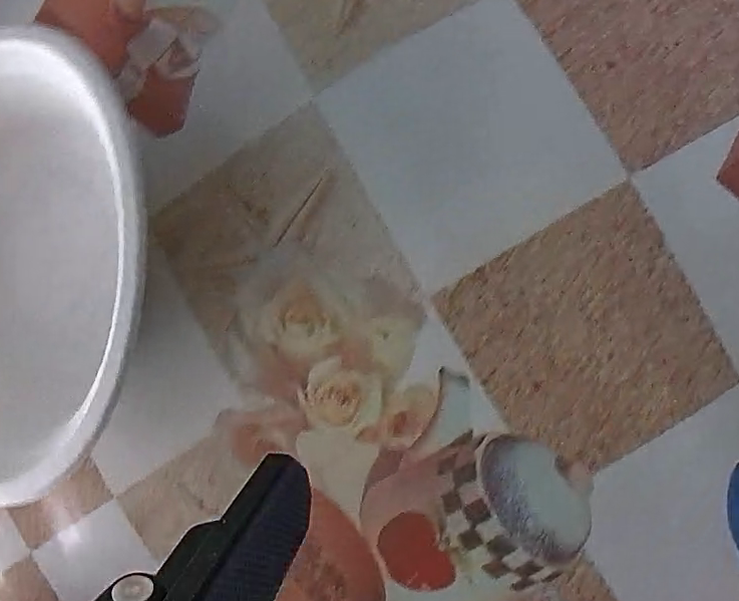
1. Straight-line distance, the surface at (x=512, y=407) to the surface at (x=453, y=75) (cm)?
~9.7 cm
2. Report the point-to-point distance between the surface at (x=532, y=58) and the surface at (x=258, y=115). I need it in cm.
~8.4 cm
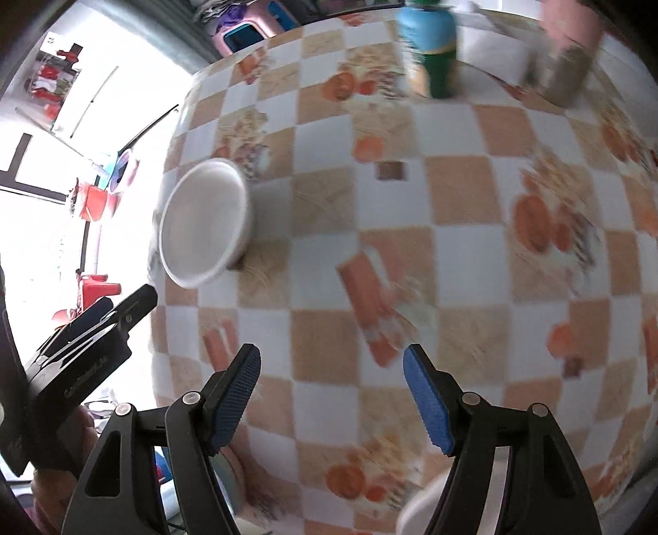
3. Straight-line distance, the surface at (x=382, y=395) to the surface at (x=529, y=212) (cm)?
~18.9 cm
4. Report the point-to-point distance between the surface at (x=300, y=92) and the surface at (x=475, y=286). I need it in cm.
~26.7 cm
